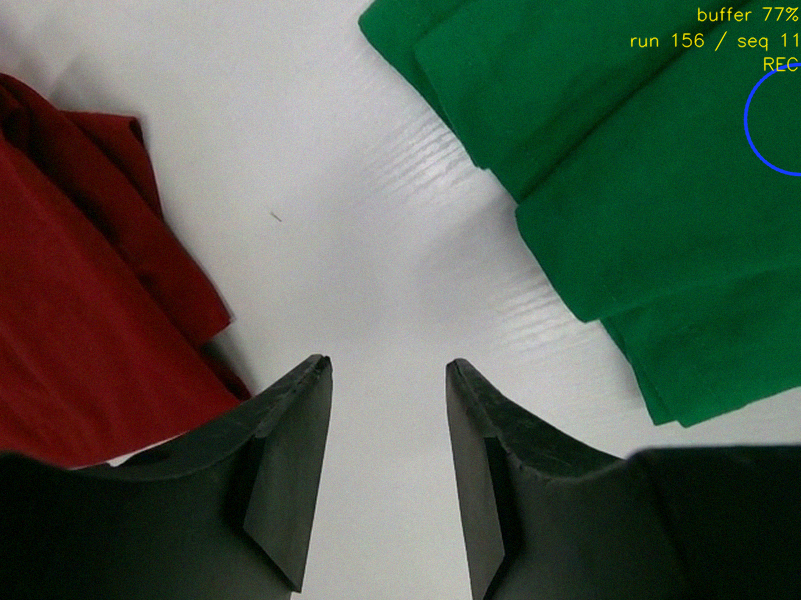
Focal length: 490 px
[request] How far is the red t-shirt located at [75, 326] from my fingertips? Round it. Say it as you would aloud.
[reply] seventeen centimetres
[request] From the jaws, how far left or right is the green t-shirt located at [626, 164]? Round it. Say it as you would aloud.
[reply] right eight centimetres
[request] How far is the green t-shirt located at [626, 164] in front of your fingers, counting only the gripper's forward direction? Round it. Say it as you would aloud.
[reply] five centimetres
